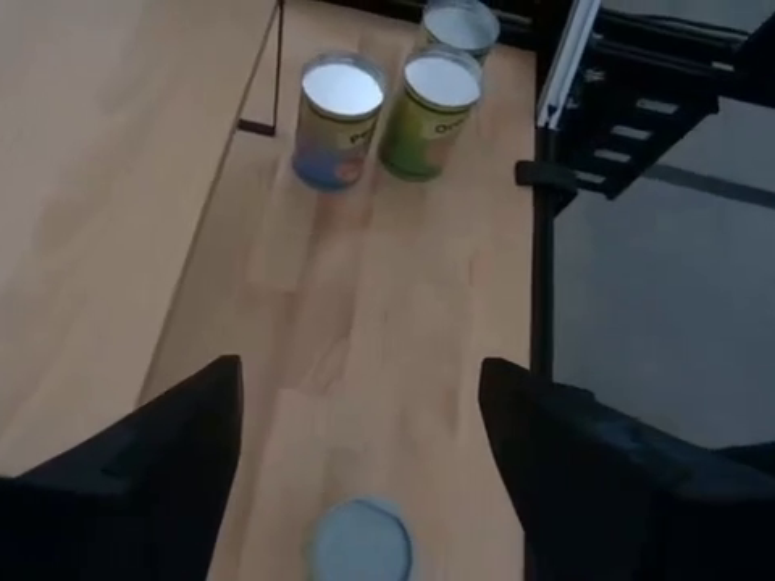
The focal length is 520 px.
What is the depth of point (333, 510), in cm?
32.0
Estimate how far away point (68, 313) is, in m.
0.25
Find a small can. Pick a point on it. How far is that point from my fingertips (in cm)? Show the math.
Where the fingertips would meet: at (371, 386), depth ~ 11.0 cm
Small can: at (343, 79), depth ~ 40.6 cm
Forward = object depth - fingertip depth = 40.6 - 11.0 = 29.6 cm
Right of the fingertips ~ 0.5 cm
Down from the fingertips ~ -18.7 cm
Distance = sqrt(forward**2 + right**2 + down**2) = sqrt(29.6**2 + 0.5**2 + (-18.7)**2) = 35.0 cm
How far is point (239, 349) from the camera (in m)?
0.41
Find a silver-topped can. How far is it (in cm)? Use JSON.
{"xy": [454, 26], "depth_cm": 45.0}
